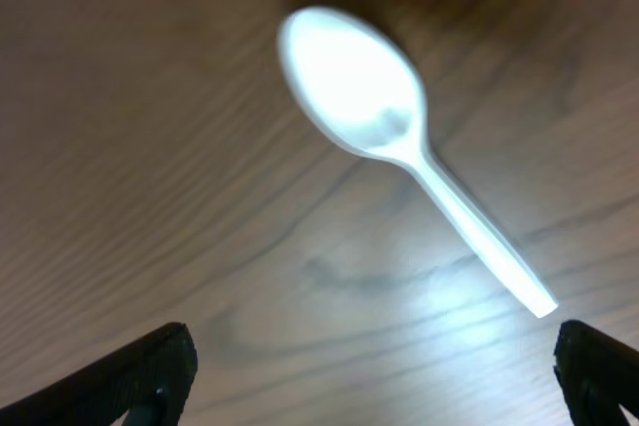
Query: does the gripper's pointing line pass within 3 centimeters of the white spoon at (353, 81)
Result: nope
